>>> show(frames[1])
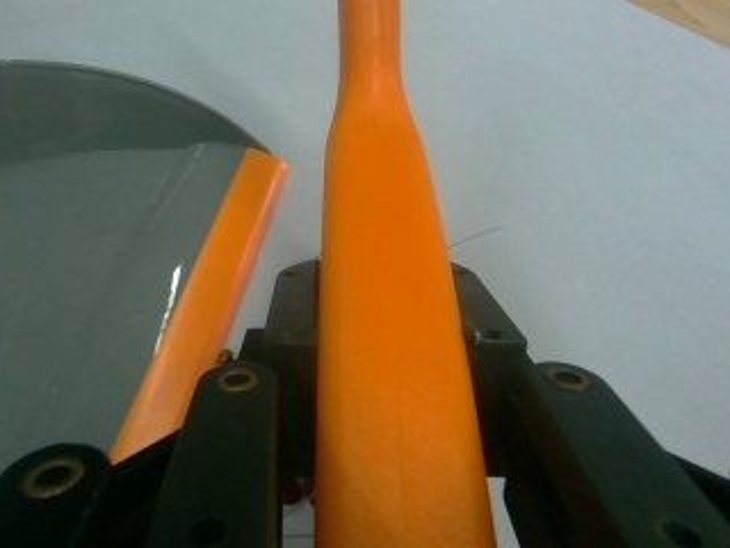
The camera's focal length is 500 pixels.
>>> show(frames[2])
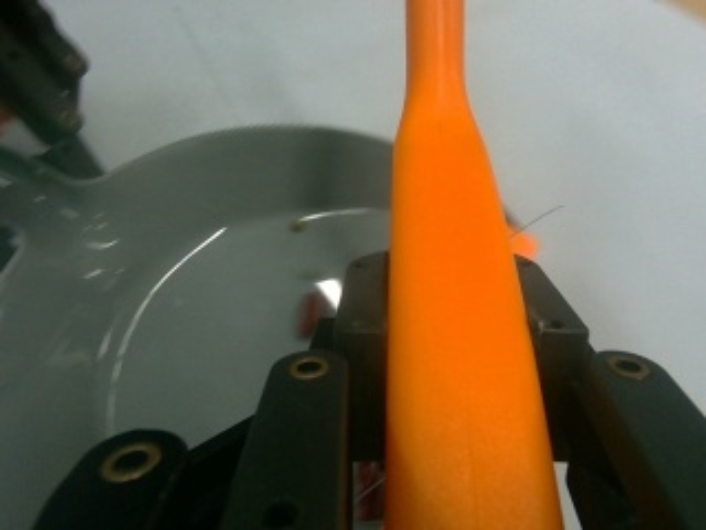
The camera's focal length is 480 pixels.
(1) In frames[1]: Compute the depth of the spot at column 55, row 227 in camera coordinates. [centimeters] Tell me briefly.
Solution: 16.8 centimeters.
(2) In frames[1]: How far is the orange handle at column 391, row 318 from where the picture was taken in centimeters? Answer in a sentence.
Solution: It's 8.1 centimeters away.
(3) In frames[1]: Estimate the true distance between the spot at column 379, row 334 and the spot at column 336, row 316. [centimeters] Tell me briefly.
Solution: Best guess: 0.8 centimeters.
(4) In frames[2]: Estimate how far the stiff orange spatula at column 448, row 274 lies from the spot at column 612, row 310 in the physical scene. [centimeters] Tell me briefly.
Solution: Straight line: 12.5 centimeters.
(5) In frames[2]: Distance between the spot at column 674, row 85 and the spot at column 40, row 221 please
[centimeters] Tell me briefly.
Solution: Close to 30.7 centimeters.
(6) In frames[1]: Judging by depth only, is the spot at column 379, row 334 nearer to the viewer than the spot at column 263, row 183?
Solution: yes
